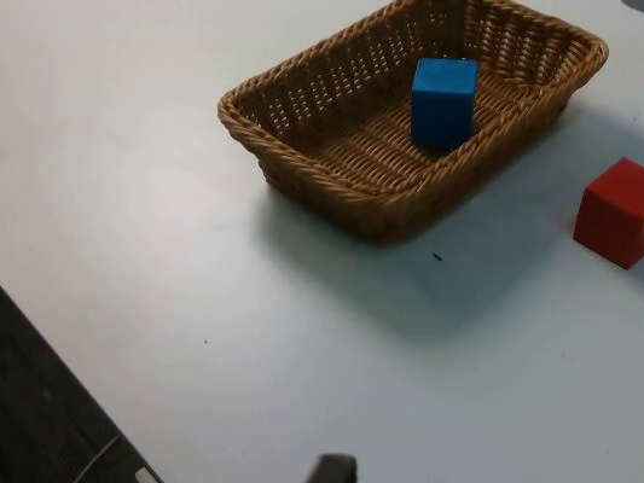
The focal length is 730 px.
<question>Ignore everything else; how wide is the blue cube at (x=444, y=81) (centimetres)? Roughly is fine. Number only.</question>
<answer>5</answer>
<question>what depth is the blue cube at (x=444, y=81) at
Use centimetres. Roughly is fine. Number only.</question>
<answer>59</answer>
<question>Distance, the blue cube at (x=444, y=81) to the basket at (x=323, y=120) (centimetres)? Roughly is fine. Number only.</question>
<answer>12</answer>
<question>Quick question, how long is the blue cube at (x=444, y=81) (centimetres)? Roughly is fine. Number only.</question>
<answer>7</answer>
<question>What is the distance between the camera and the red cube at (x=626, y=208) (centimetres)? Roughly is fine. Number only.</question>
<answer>51</answer>
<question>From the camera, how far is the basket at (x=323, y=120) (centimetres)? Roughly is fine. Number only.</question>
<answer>65</answer>
